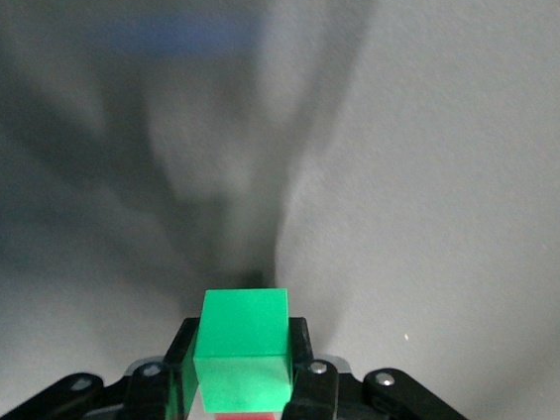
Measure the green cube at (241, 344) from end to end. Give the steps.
Real size ≈ 4.7 cm
Edge pixels: (240, 289), (244, 412)
Size in pixels = √((244 − 240)² + (412 − 289)²) = 123 px
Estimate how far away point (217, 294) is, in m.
0.160
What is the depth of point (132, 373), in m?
0.118
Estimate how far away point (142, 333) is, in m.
0.217
